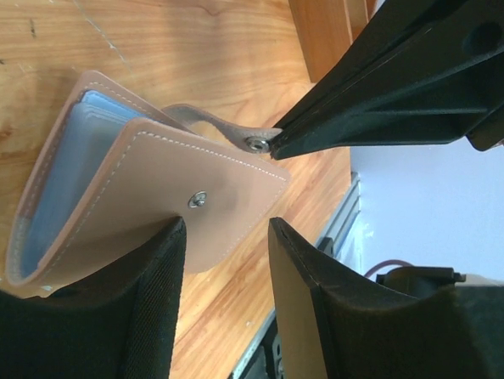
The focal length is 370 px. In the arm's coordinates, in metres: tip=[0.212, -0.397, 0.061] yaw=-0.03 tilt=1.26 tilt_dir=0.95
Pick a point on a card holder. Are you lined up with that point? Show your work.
Card holder: pixel (126, 172)
Going straight down, the gripper lands at: (201, 222)
Gap right in the picture: about -0.049 m
Gap up in the picture: about 0.018 m
Picture right, in the arm's axes = (cos(yaw), sin(yaw)) = (cos(-0.03), sin(-0.03)) = (1.000, -0.030)
Picture up, in the arm's axes = (-sin(yaw), cos(yaw)) = (0.030, 1.000)
Move = gap right * picture right + gap up * picture up = -0.049 * (1.000, -0.030) + 0.018 * (0.030, 1.000) = (-0.048, 0.019) m
Target = tip + move = (0.212, -0.397) + (-0.048, 0.019) = (0.164, -0.378) m
Length of the move = sqrt((-0.048)^2 + 0.019^2) = 0.052 m
Lined up (within 0.02 m)? 0.052 >= 0.02, so no
